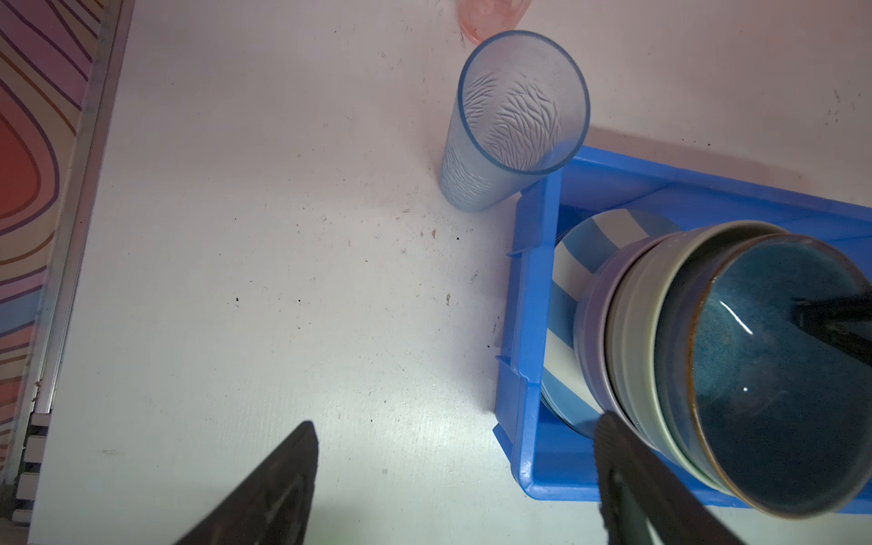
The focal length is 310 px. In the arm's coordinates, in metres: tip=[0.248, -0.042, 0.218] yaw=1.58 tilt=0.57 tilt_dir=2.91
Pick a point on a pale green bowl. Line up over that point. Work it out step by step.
Pale green bowl: at (634, 340)
Where the gripper would land: (403, 343)
Gap right in the image ≈ 0.130 m
Gap up in the image ≈ 0.018 m
Image right, in the arm's axes = (cos(yaw), sin(yaw)) = (cos(1.58), sin(1.58)) = (-0.009, 1.000)
Image up, in the arm's axes = (-sin(yaw), cos(yaw)) = (-1.000, -0.009)
Move = gap right · image right + gap up · image up = 0.130 · (-0.009, 1.000) + 0.018 · (-1.000, -0.009) = (-0.019, 0.130) m
New position = tip + move = (0.248, -0.042) + (-0.019, 0.130) = (0.229, 0.088) m
Distance to move = √((-0.019)² + 0.130²) = 0.131 m
Lined up before the move (within 0.02 m)? 0.131 ≥ 0.02, so no
